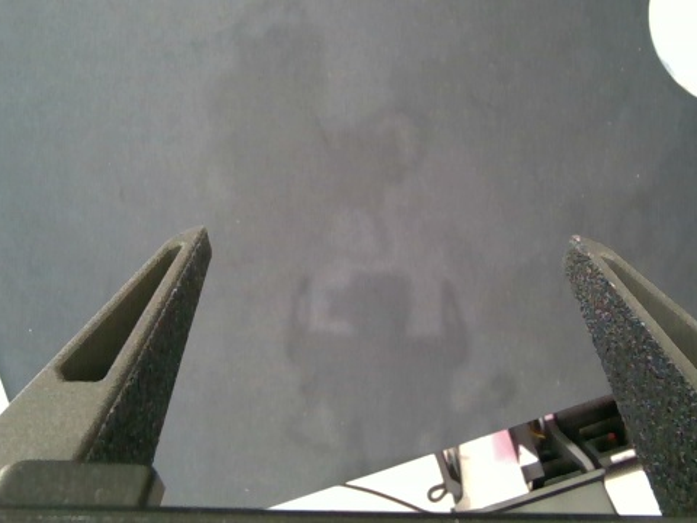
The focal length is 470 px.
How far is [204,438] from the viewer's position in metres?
0.359

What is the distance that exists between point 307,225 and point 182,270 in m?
0.252

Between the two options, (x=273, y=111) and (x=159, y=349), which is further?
(x=273, y=111)

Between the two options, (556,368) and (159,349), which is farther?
(556,368)

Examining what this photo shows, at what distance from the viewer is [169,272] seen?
0.101 metres

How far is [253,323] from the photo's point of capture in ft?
1.169

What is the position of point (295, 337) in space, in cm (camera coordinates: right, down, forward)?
(-4.0, 5.7, 35.5)

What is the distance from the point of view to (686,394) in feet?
0.256

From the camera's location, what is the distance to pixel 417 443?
0.354 metres

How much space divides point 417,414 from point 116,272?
0.825 ft

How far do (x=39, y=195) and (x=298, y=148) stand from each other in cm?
20.1

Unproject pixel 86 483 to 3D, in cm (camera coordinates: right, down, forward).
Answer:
(-3.4, 2.9, 6.0)

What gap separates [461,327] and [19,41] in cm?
39.7

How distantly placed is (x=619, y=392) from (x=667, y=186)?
30.8 cm

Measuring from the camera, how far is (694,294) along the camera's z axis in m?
0.342

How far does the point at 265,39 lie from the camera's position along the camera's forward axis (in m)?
0.348

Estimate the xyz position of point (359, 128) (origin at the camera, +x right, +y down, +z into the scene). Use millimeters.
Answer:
(8, -98, 348)

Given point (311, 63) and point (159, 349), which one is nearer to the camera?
point (159, 349)

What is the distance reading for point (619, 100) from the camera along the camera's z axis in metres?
0.339

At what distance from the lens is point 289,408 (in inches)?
14.04

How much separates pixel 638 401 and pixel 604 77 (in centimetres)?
32.1
